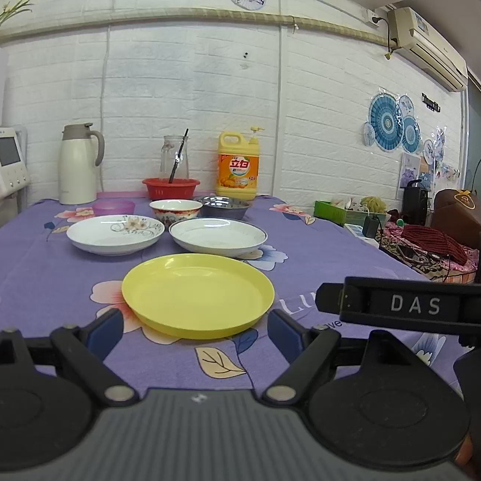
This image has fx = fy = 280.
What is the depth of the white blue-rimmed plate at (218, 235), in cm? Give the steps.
Physical size ≈ 17.3 cm
Edges: (168, 230), (264, 243)
Apparent size = √((264 - 168)² + (243 - 230)²) = 97 px
Depth = focal length · physical size / apparent size = 280 · 17.3 / 97 = 49.9 cm
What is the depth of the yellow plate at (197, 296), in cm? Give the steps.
Physical size ≈ 17.4 cm
Edges: (121, 292), (274, 300)
Apparent size = √((274 - 121)² + (300 - 292)²) = 153 px
Depth = focal length · physical size / apparent size = 280 · 17.4 / 153 = 31.8 cm
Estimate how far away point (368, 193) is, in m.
1.218
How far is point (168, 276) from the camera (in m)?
0.383
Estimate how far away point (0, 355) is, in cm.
6.9
